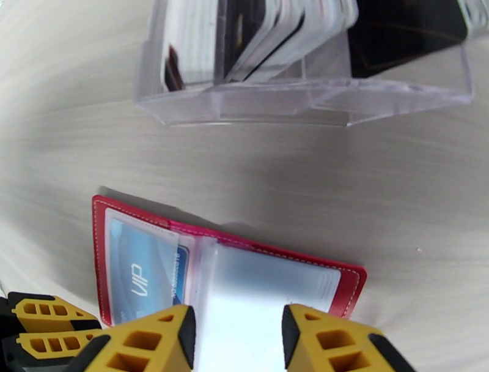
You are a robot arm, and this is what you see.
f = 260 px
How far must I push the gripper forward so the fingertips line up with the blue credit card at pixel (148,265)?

3.7 cm

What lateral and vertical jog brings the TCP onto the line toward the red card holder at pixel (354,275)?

right by 5.0 cm / up by 0.0 cm

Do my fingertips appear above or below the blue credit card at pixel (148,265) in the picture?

below

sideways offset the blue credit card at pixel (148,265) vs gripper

left by 5.2 cm

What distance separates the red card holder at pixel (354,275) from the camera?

10.7 cm

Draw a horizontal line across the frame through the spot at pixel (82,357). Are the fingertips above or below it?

above

